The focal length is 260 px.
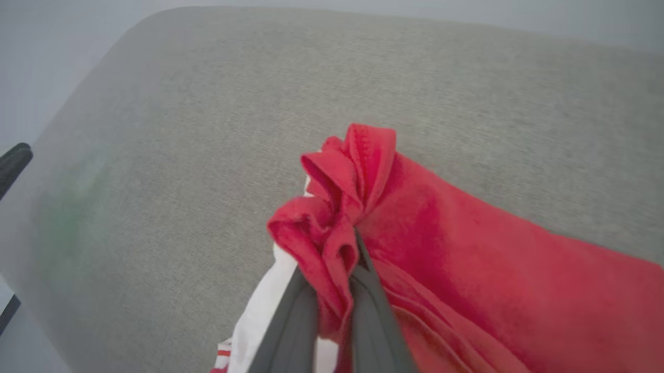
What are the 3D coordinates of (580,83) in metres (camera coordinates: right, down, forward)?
(0.202, -0.082, 0.199)

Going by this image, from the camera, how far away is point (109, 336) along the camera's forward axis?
219 millimetres

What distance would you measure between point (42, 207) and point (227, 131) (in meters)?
0.29

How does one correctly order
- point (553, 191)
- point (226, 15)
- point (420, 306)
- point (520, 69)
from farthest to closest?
point (226, 15), point (520, 69), point (553, 191), point (420, 306)

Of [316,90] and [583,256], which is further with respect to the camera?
[316,90]

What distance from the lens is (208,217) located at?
224mm

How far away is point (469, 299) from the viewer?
13.6 cm

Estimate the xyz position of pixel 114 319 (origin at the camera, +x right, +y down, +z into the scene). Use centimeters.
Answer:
(-19.4, 12.1, 22.2)

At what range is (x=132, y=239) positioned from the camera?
243 millimetres

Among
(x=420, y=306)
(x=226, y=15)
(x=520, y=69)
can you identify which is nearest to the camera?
(x=420, y=306)

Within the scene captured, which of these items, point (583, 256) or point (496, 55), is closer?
point (583, 256)

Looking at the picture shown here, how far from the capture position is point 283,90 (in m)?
0.27

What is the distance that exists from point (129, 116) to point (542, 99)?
1.462 feet

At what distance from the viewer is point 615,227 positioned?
0.489ft

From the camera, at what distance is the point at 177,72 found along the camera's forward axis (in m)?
0.34

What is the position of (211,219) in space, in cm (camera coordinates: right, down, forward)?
(-10.4, 3.1, 22.3)

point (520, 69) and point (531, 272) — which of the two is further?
point (520, 69)

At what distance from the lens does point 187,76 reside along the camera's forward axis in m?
0.33

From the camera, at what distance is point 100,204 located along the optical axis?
0.28m

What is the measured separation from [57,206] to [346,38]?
0.40 meters

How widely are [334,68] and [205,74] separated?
17.2cm

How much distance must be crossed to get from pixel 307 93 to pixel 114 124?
270 mm

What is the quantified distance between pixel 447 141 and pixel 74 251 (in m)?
0.39
